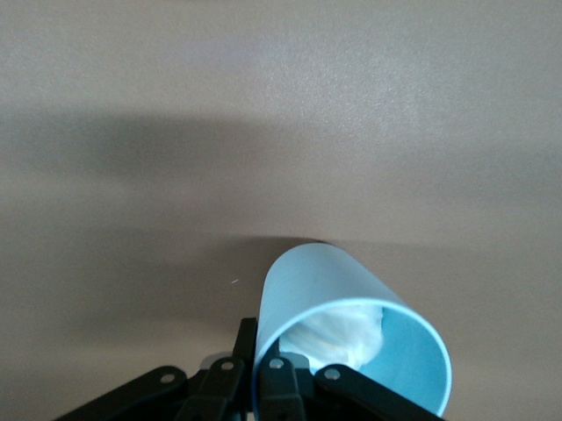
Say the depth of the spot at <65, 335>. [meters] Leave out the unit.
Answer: 0.206
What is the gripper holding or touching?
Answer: A light blue cup
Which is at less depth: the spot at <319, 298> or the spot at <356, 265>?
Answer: spot at <319, 298>
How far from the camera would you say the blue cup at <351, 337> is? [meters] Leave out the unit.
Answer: 0.173
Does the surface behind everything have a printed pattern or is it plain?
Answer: Plain, with soft shadows
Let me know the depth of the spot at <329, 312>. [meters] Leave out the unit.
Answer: 0.177
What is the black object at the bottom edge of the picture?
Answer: It is the robot's gripper, with jointed black parts and visible screws.
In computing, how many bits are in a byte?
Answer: Eight
